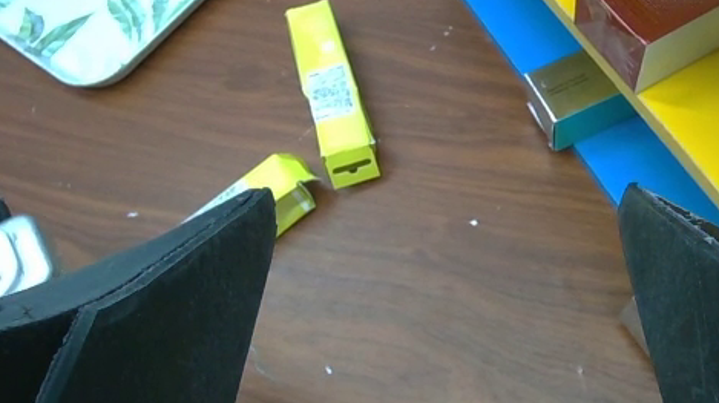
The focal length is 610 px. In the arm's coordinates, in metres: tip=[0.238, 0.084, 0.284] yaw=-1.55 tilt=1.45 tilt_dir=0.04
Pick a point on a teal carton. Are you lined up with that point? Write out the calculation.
Teal carton: pixel (577, 100)
Going straight down, the gripper lands at: (513, 387)
Error right in the picture ~ 0.057 m
Error up in the picture ~ 0.175 m
Picture right, in the arm's axes = (cos(yaw), sin(yaw)) = (cos(-1.55), sin(-1.55)) = (0.021, -1.000)
Picture up, in the arm's axes = (-sin(yaw), cos(yaw)) = (1.000, 0.021)
Move = error right * picture right + error up * picture up = 0.057 * (0.021, -1.000) + 0.175 * (1.000, 0.021) = (0.176, -0.053) m
Target = tip + move = (0.238, 0.084) + (0.176, -0.053) = (0.414, 0.031) m
Length of the move = sqrt(0.176**2 + (-0.053)**2) = 0.184 m
Lined up (within 0.02 m)? 0.184 >= 0.02, so no
